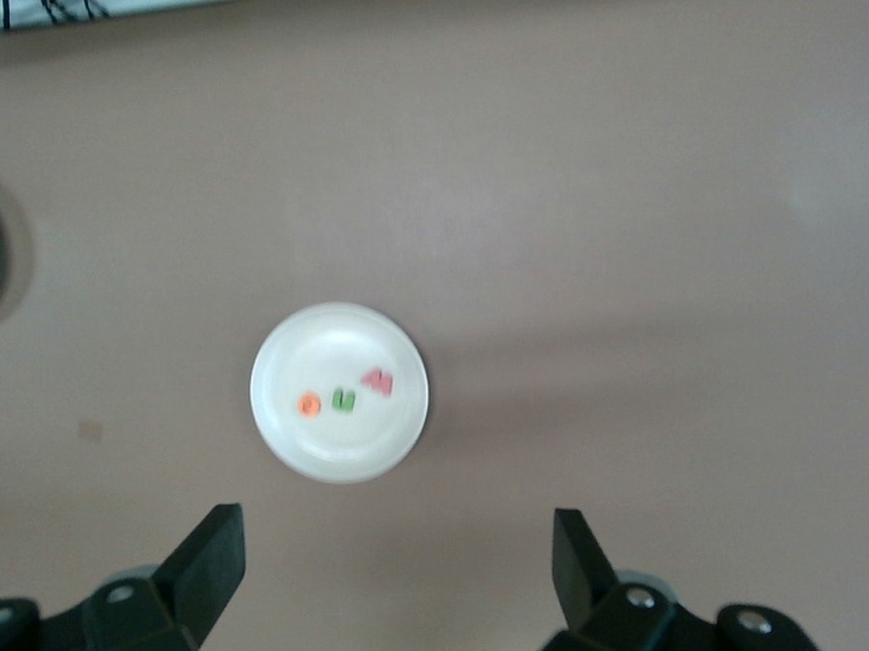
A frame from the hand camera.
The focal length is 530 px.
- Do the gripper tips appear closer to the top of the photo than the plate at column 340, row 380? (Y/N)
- N.
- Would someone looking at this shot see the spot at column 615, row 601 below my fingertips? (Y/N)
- Y.
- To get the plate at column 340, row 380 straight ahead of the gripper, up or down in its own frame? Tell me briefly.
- Move down.
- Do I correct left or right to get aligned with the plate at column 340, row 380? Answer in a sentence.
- From the hand's current position, the plate at column 340, row 380 is to the left.
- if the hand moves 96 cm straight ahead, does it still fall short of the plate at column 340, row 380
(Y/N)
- N
